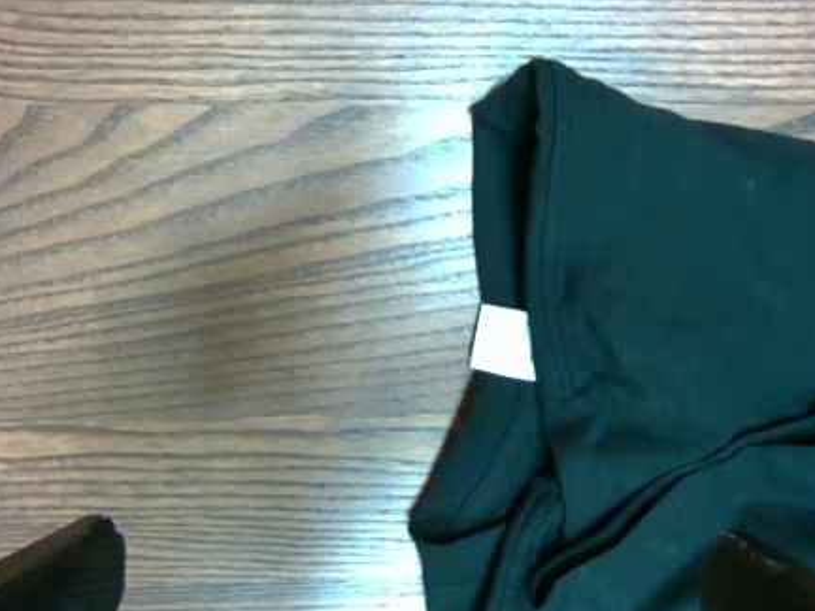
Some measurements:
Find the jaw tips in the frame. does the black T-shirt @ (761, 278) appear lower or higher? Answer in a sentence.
The black T-shirt @ (761, 278) is higher in the frame.
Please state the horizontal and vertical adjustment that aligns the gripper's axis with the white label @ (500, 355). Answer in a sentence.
It's 33 millimeters to the right and 42 millimeters down in the gripper's frame.
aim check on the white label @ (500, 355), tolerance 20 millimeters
no
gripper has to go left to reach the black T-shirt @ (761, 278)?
no
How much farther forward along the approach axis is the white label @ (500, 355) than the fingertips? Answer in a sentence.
The axial distance from the jaws to the white label @ (500, 355) is 144 millimeters.
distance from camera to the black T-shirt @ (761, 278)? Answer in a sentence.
The z-distance from the camera to the black T-shirt @ (761, 278) is 243 millimeters.
